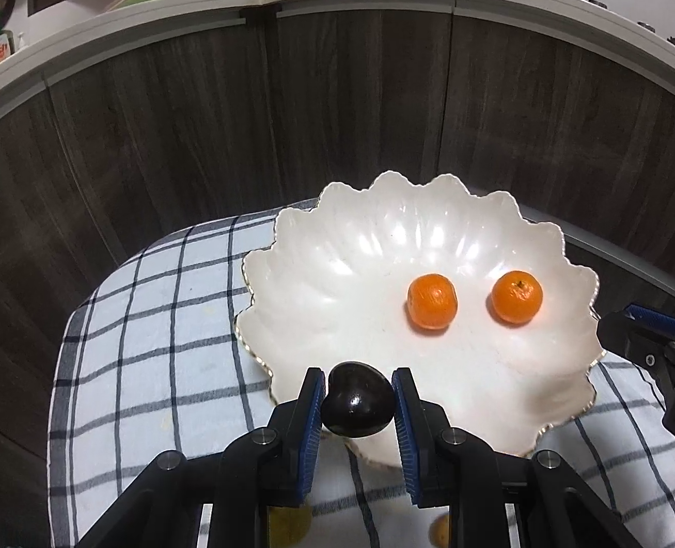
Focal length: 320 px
> How far into the scene is the surface at (x=410, y=511), counting from the camera? [centimeters] Leave out the unit.
15.7
> For this image, determine the depth of the surface at (x=424, y=454). [centimeters] Leave out the unit.
6.5
> Between the surface at (x=579, y=349) and the surface at (x=416, y=441), which is further from where the shot was taken?
surface at (x=579, y=349)
> how much further back is the surface at (x=542, y=56) compared to the surface at (x=503, y=416)
[centimeters] Leave out the unit.
12.7
> Could you tell me how far apart the surface at (x=416, y=441) and the surface at (x=542, y=56) really are? [centimeters] Leave out the unit.
51.7
> Next, the distance between the surface at (x=189, y=232) and the surface at (x=424, y=454). [centimeters] Leave out the unit.
39.8
> how far between the surface at (x=579, y=349) and the surface at (x=503, y=416)
[centimeters] Leave out the unit.
7.9
> Has the surface at (x=189, y=232) got more than 80 cm of space between it and the camera? (Y/N)
N
